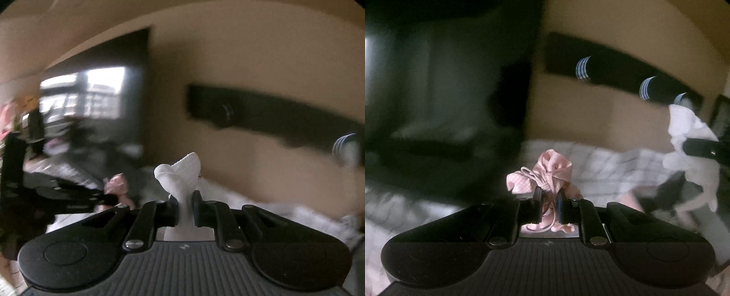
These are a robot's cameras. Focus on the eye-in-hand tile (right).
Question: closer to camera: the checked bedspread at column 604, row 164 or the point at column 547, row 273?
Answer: the point at column 547, row 273

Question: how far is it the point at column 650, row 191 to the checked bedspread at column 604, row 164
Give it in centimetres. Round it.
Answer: I'd say 19 cm.

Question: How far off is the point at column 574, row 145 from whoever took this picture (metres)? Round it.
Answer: It's about 0.36 m away.

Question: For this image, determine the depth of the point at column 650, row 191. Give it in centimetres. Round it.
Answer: The point at column 650, row 191 sits about 44 cm away.

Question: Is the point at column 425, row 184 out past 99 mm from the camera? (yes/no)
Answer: Yes.

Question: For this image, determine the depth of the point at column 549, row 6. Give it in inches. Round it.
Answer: 9 in.

